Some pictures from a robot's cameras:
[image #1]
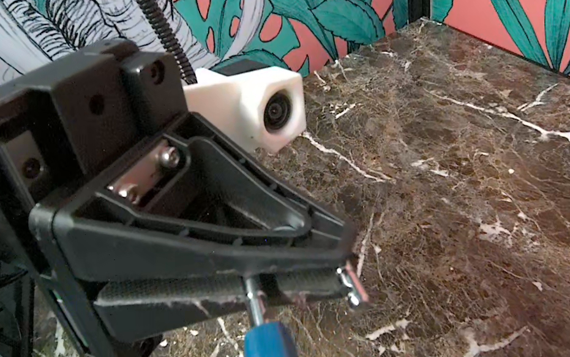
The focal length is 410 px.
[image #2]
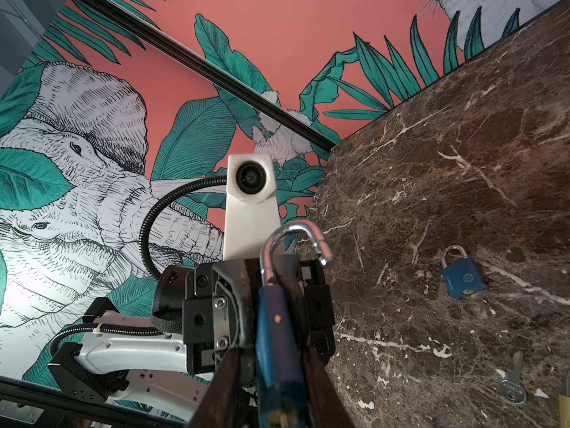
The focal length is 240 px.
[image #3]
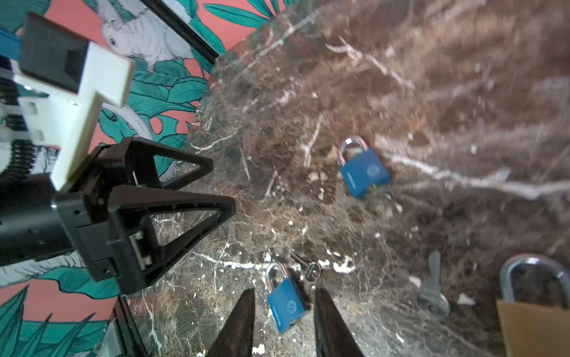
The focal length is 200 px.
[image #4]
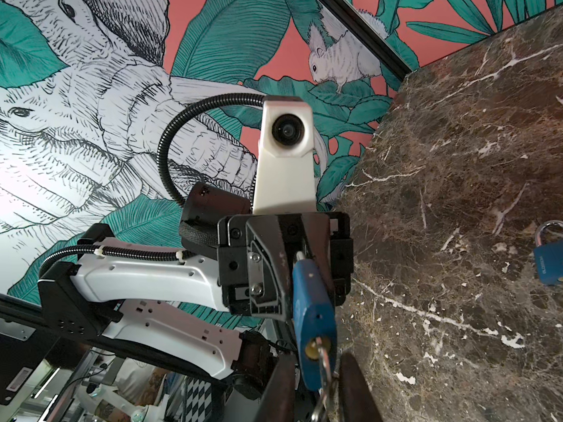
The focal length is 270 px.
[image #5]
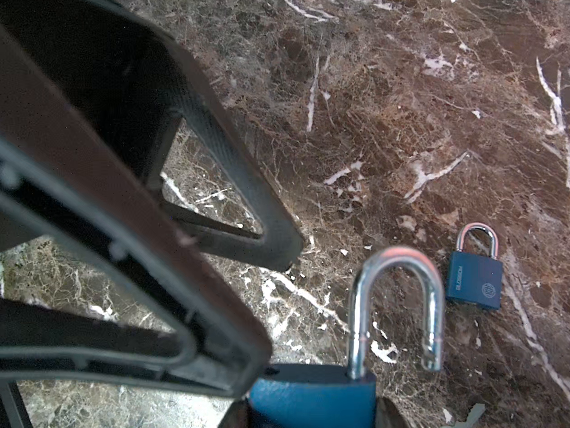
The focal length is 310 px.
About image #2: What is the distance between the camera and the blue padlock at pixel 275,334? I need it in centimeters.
7.8 cm.

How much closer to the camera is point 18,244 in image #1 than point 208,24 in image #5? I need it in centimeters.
24.8 cm.

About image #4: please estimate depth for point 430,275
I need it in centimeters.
36.3 cm.

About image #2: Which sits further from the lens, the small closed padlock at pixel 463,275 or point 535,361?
The small closed padlock at pixel 463,275.

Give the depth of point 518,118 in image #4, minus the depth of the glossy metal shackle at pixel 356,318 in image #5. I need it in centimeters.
26.1 cm.

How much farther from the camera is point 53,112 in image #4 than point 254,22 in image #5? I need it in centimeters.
29.2 cm.

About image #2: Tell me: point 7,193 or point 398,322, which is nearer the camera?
Point 398,322.

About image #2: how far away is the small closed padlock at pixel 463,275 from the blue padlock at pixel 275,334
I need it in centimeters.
30.8 cm.

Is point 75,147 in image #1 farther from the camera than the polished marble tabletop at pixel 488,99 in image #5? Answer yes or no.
No.

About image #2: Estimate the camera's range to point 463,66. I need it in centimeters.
47.3 cm.

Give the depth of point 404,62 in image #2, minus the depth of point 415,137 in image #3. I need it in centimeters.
36.7 cm.

